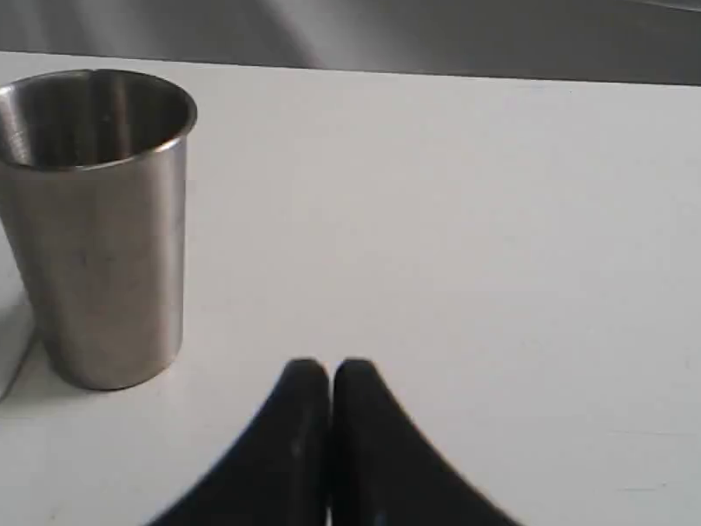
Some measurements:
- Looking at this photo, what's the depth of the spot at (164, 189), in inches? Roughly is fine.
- 12 inches.
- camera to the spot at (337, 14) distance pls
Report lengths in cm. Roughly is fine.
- 118 centimetres.
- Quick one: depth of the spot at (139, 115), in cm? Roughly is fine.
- 36 centimetres.
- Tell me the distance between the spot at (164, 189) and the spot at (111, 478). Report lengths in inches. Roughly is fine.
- 5 inches.
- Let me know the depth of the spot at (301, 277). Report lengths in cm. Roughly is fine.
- 44 centimetres.
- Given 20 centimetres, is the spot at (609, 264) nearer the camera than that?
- No.
